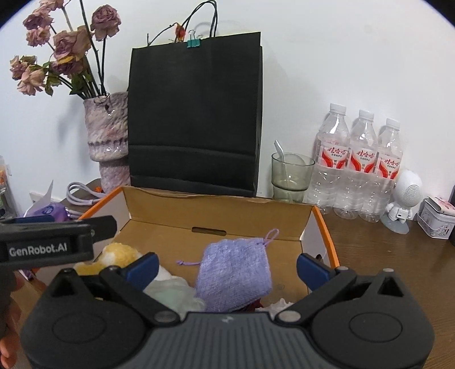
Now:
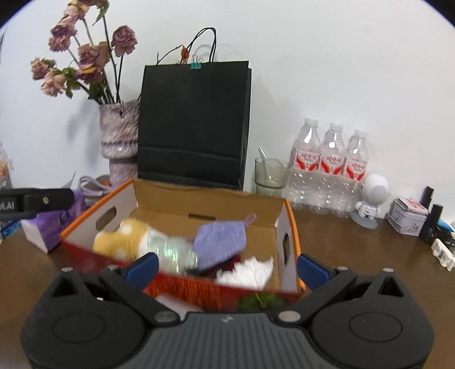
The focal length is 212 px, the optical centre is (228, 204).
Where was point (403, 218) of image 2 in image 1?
[435, 221]
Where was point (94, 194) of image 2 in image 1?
[84, 202]
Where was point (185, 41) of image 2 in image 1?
[180, 19]
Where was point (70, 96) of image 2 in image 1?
[51, 93]
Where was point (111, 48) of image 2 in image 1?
[91, 33]
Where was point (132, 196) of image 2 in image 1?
[123, 206]
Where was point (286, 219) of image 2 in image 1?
[318, 232]
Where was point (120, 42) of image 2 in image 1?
[100, 23]
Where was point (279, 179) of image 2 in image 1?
[301, 178]
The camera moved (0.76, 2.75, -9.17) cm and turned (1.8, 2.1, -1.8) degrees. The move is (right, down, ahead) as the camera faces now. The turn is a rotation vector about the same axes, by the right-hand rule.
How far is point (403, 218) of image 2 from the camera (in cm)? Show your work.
Match in image 1: (435, 221)
Lens distortion: too large to triangulate
Estimated depth ≈ 43.2 cm
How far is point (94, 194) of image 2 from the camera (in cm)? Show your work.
Match in image 1: (84, 202)
Lens distortion: too large to triangulate
Estimated depth ≈ 50.0 cm
